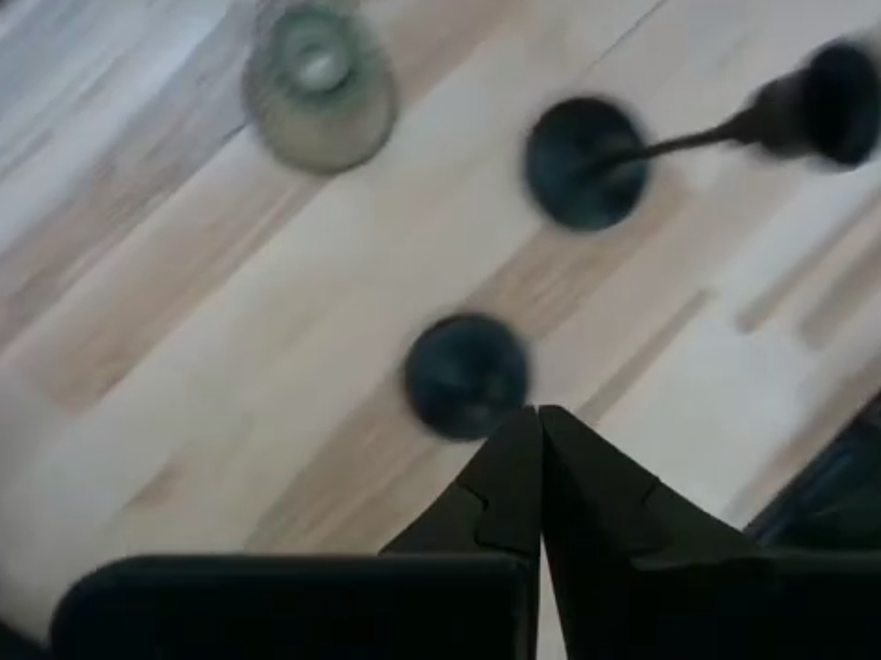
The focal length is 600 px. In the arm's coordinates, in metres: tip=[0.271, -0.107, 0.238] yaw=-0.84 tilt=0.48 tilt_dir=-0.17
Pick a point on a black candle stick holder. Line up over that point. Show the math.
Black candle stick holder: at (817, 113)
Where the gripper would land: (353, 349)
Offset right in the image: about 0.085 m
Offset up in the image: about 0.073 m
Image right, in the arm's axes = (cos(yaw), sin(yaw)) = (cos(-0.84), sin(-0.84)) = (0.667, -0.745)
Image up, in the arm's axes = (-sin(yaw), cos(yaw)) = (0.745, 0.667)
Move = offset right * image right + offset up * image up = 0.085 * (0.667, -0.745) + 0.073 * (0.745, 0.667) = (0.111, -0.015) m
New position = tip + move = (0.271, -0.107) + (0.111, -0.015) = (0.382, -0.122) m
Length of the move = sqrt(0.111^2 + (-0.015)^2) = 0.112 m
Lined up before moving (within 0.02 m)? 0.112 >= 0.02, so no
